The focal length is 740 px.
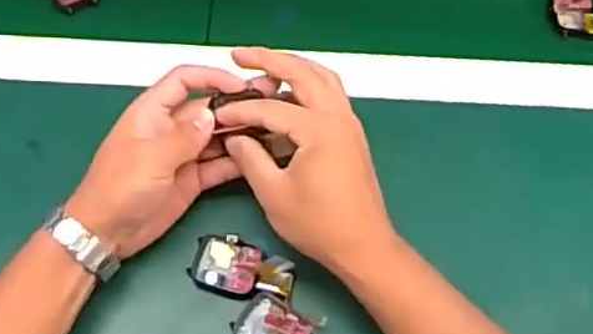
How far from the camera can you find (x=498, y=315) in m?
0.50

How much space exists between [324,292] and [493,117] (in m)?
0.18

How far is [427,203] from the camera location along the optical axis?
52.4cm

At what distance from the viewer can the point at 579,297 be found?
0.50 m

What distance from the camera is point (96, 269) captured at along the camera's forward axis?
1.471 feet

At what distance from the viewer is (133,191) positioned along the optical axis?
0.45m

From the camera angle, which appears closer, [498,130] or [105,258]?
[105,258]

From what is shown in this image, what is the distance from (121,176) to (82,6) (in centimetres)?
21.0

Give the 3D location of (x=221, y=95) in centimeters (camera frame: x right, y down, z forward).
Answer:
(-4.8, -4.6, 46.6)

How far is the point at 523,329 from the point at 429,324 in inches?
4.63

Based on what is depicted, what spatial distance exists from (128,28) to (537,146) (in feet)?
1.09

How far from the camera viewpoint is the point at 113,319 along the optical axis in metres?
0.47

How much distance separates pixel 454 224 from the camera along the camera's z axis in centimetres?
52.0

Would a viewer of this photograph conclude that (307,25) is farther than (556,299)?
Yes

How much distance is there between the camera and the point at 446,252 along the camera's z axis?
1.693ft

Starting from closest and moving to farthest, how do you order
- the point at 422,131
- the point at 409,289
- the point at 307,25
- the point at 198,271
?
the point at 409,289, the point at 198,271, the point at 422,131, the point at 307,25

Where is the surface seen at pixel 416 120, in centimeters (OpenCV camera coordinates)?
(8.7, -3.4, 53.6)

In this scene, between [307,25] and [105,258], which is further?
[307,25]

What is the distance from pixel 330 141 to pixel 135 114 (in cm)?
12.7

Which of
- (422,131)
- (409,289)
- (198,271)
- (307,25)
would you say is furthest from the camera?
(307,25)

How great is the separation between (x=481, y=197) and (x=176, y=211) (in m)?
0.21

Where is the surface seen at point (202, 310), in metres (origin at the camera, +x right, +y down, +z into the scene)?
(-0.061, 0.091, 0.478)

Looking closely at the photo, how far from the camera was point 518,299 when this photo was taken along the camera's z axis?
502 millimetres
